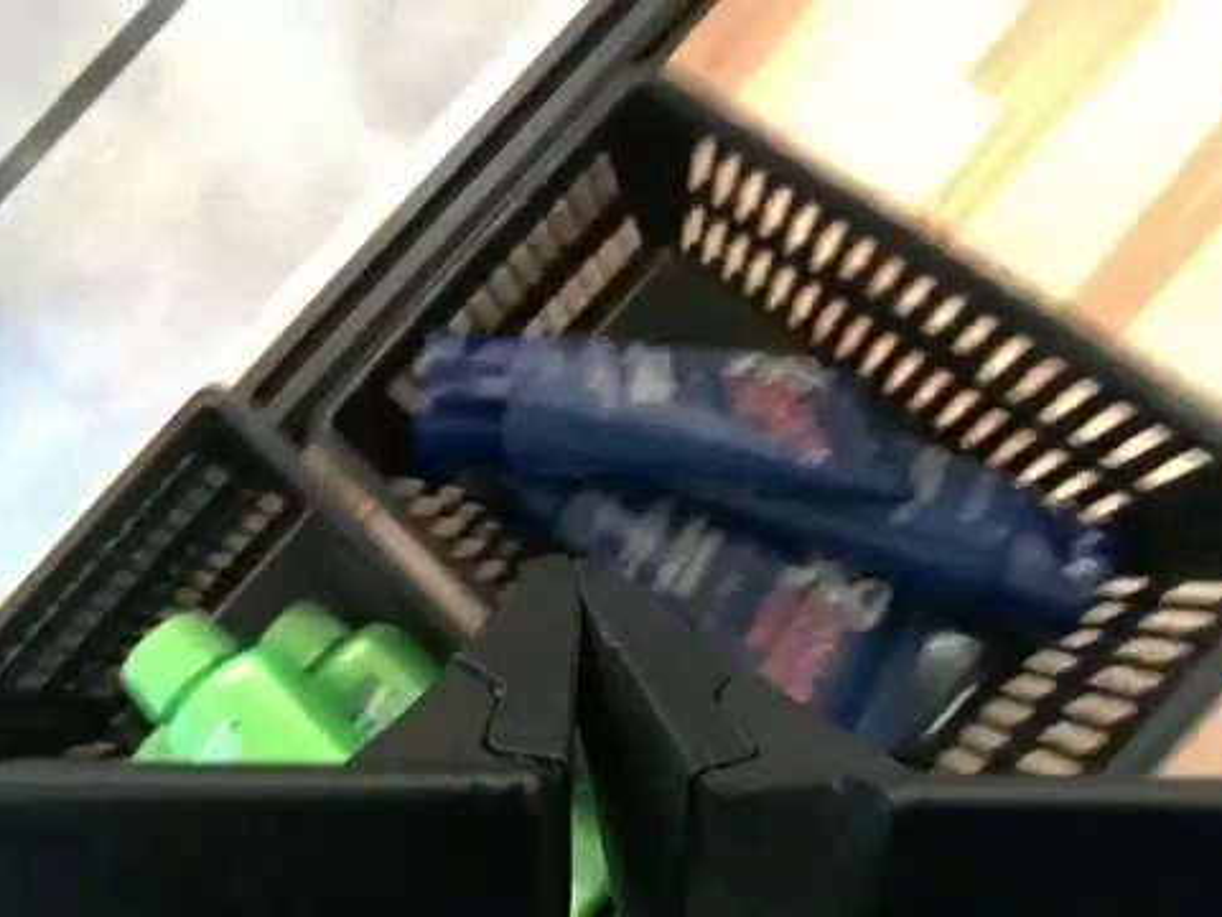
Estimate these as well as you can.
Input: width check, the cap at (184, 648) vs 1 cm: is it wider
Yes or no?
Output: Yes
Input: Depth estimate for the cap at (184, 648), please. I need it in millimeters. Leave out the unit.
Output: 180
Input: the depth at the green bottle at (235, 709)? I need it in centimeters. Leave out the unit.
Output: 17.2
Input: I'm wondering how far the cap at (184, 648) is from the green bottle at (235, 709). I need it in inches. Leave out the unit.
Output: 0.8
